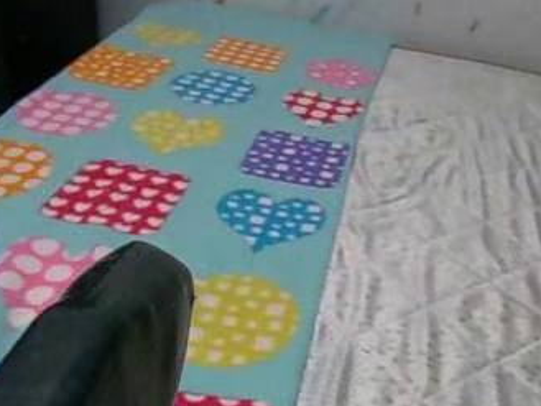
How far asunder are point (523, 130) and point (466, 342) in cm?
58.6

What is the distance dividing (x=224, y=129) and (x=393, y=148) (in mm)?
248

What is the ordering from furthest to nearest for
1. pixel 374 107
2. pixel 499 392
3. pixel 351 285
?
1. pixel 374 107
2. pixel 351 285
3. pixel 499 392

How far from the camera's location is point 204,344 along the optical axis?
1.986ft

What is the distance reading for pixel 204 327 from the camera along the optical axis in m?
0.623

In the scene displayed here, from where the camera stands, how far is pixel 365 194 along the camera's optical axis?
862mm

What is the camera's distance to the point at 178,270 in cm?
9.5

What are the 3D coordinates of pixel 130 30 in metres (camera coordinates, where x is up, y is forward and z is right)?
(0.306, 1.263, -0.244)

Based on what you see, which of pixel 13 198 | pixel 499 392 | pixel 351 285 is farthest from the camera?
pixel 13 198

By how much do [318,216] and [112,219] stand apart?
23.5cm

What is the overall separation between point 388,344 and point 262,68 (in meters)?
0.696

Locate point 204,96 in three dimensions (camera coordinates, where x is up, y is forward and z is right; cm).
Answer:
(16.3, 106.9, -9.8)

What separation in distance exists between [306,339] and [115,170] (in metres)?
0.372

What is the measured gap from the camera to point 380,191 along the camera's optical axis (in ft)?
2.866

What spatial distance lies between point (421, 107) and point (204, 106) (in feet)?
1.209

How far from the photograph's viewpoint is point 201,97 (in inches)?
42.03

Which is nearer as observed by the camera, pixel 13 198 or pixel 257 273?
pixel 257 273

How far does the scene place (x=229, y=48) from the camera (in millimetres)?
1258

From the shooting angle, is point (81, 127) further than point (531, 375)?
Yes

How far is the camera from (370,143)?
39.19 inches

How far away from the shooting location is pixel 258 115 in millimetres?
1035

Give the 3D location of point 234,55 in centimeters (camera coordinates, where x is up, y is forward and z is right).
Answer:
(26.2, 123.1, -6.0)

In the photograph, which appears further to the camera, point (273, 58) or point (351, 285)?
point (273, 58)
